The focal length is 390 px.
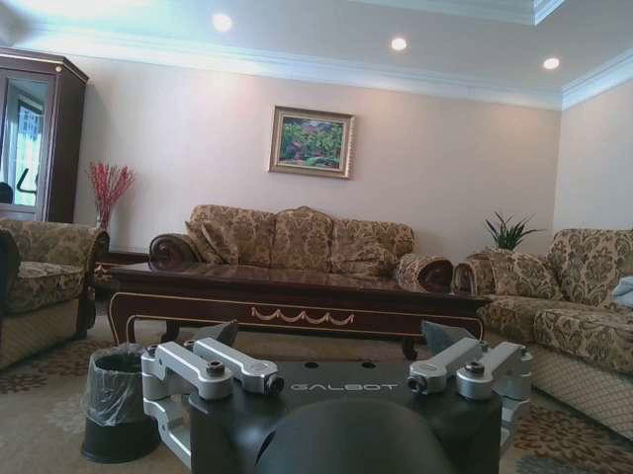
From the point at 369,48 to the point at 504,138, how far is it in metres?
1.663

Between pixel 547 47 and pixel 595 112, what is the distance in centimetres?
85.2

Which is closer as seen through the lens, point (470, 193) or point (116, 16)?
point (116, 16)

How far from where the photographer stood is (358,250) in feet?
10.921

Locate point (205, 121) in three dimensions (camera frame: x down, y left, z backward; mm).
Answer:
(-1127, 1015, -3669)

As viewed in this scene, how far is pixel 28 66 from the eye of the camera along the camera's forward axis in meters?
3.146

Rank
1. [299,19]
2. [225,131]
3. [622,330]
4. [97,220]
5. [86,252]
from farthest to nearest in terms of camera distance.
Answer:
[225,131] > [97,220] > [299,19] > [86,252] > [622,330]

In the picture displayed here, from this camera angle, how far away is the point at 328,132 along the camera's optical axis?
3.764m

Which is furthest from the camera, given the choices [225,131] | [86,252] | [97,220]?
[225,131]

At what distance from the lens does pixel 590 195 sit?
138.28 inches

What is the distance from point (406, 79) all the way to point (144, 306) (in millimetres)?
3331

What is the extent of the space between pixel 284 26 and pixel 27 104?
2270mm

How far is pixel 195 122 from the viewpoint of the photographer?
144.14 inches

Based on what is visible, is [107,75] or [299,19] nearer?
[299,19]

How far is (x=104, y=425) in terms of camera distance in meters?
1.087

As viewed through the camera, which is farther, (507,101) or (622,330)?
(507,101)

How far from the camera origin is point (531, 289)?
2406 millimetres

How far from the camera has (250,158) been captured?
3.706 metres

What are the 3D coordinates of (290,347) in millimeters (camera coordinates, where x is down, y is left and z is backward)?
(698, 140, -2517)

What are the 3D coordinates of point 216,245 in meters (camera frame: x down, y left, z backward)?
(0.040, 0.722, -2.921)

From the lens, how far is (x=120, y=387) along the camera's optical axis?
1098 millimetres

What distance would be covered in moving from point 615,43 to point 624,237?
188.7 cm

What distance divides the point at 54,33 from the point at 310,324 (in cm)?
380.0
